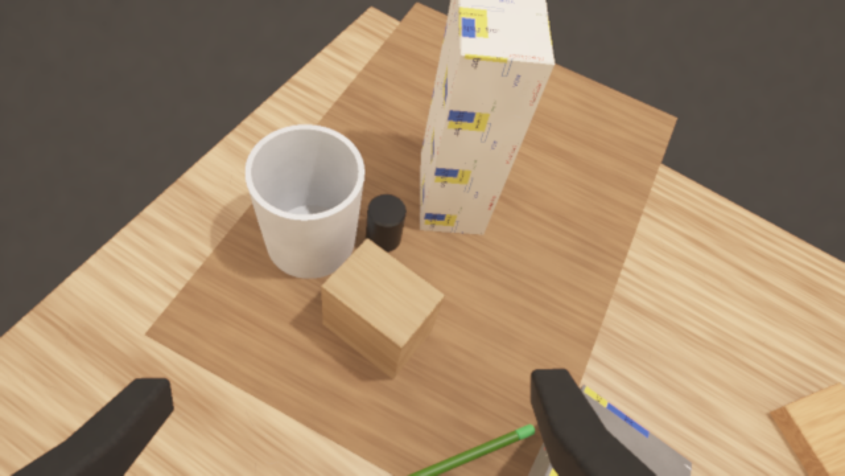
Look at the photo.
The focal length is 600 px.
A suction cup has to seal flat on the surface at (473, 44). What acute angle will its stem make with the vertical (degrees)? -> 0 deg
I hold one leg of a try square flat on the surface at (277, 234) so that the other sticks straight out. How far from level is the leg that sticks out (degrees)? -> 3 deg
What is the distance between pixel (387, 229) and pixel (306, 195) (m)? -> 0.076 meters
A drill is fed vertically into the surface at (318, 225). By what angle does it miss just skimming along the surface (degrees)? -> 2 deg
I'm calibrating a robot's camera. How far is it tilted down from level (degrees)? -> 59 deg
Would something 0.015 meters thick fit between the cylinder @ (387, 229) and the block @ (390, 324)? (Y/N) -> Y
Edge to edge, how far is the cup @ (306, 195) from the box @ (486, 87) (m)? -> 0.048 meters
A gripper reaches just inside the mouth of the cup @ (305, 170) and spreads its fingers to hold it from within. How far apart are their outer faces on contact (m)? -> 0.068 meters
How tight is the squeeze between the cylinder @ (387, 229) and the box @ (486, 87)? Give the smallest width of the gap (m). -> 0.016 meters
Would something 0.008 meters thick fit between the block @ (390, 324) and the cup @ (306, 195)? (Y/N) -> Y
